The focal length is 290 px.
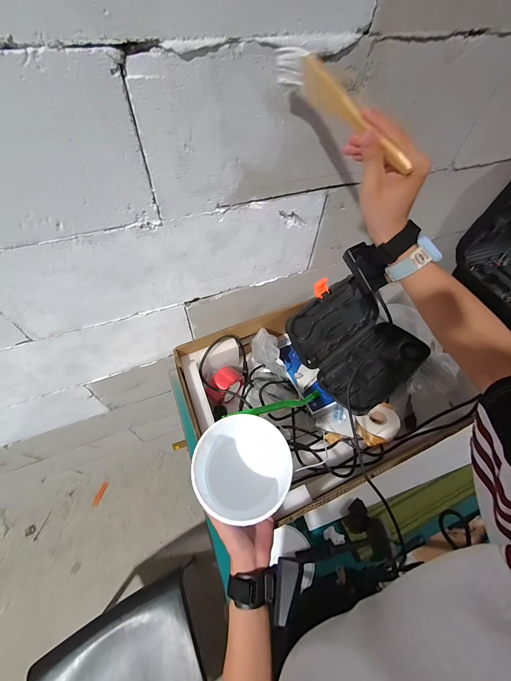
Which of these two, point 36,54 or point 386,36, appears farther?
point 386,36

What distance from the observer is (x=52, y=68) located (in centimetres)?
28.5

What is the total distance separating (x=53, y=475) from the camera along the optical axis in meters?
1.039

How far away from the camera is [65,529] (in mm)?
1066

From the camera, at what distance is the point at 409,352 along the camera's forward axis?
676 millimetres

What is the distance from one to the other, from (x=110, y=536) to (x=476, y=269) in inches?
61.80

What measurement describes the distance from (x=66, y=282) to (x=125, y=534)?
107.3 centimetres

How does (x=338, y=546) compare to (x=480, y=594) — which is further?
(x=338, y=546)

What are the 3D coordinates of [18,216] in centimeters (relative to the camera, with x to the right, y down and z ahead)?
(-30.9, -16.1, 37.4)

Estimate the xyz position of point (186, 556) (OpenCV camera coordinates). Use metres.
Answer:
(-0.271, 0.848, 1.128)

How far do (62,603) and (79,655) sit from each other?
39.5 centimetres

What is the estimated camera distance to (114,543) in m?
1.086

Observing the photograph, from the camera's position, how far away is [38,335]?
1.746 feet

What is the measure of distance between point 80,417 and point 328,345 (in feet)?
2.271

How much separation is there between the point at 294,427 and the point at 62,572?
1054 mm

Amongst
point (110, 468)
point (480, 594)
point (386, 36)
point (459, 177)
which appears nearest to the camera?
point (480, 594)

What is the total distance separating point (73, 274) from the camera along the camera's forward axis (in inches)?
18.37

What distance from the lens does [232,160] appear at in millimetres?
423

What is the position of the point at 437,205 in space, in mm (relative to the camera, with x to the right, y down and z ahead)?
(472, -349, 745)

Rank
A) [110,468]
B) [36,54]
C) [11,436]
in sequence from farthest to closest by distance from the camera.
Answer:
1. [110,468]
2. [11,436]
3. [36,54]

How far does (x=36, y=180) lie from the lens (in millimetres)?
352

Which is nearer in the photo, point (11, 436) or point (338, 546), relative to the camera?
point (338, 546)

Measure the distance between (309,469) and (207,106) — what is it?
2.136 ft
